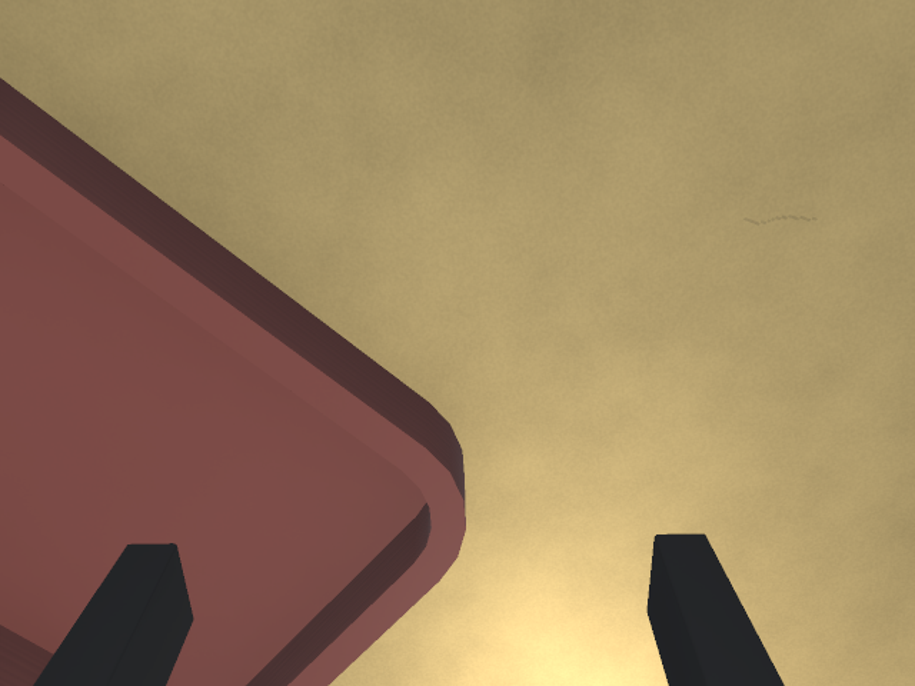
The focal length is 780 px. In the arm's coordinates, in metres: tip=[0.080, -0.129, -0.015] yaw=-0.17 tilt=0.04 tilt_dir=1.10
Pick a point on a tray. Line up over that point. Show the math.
Tray: at (195, 435)
Going straight down, the gripper lands at: (424, 451)
Error right in the image ≈ -0.058 m
Error up in the image ≈ -0.005 m, after correcting for the viewing angle (in raw pixels, the point is above the landing spot)
Image right, in the arm's axes = (cos(yaw), sin(yaw)) = (cos(-0.17), sin(-0.17)) = (0.986, -0.169)
Image up, in the arm's axes = (-sin(yaw), cos(yaw)) = (0.169, 0.986)
Move = error right · image right + error up · image up = -0.058 · (0.986, -0.169) + (-0.005) · (0.169, 0.986) = (-0.058, 0.005) m
Target = tip + move = (0.080, -0.129) + (-0.058, 0.005) = (0.022, -0.124) m
Length of the move = √((-0.058)² + 0.005²) = 0.058 m
Lined up before moving (within 0.02 m)? 0.058 ≥ 0.02, so no
